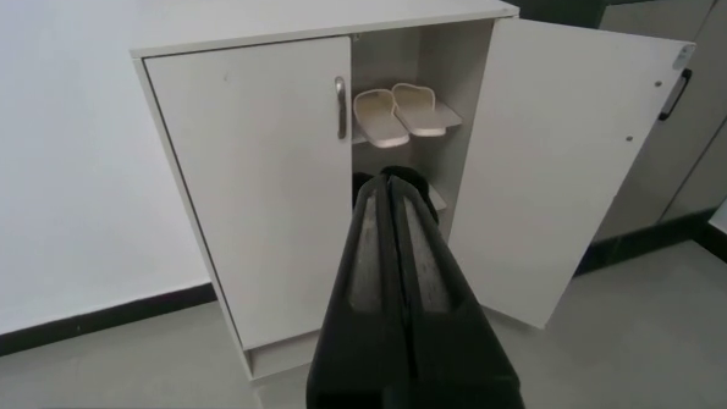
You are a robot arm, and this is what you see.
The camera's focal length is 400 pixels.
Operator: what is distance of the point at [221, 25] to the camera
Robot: 45.9 centimeters, roughly.
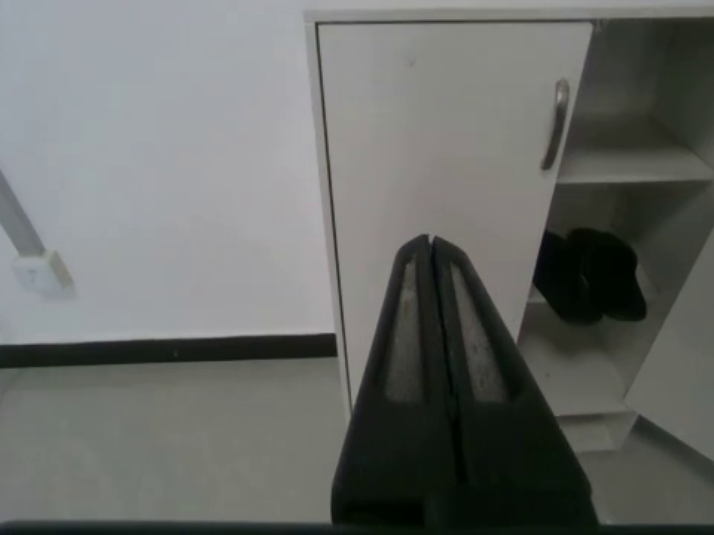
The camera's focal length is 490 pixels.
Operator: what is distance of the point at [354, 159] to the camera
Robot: 47.5 centimeters, roughly.
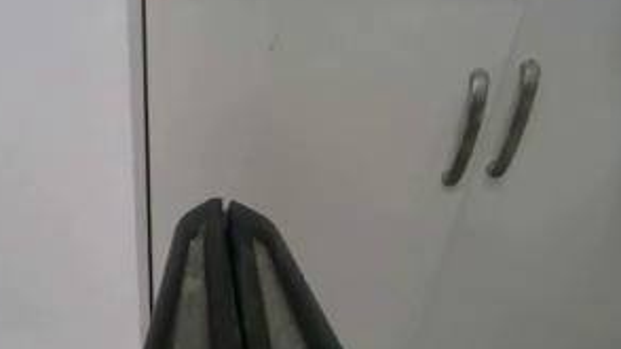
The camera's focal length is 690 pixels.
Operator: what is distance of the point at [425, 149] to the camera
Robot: 51.7 centimeters, roughly.
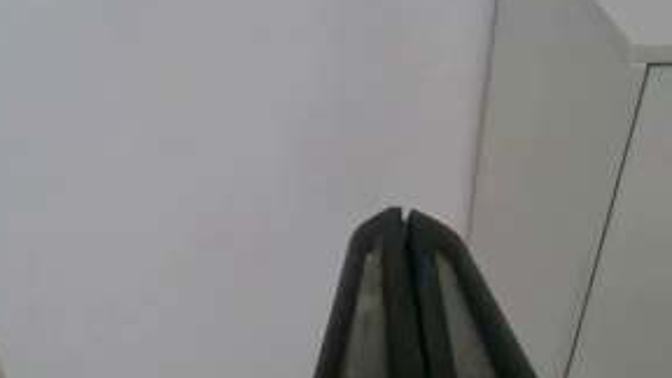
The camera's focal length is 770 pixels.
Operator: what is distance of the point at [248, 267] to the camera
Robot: 76.5 centimeters, roughly.
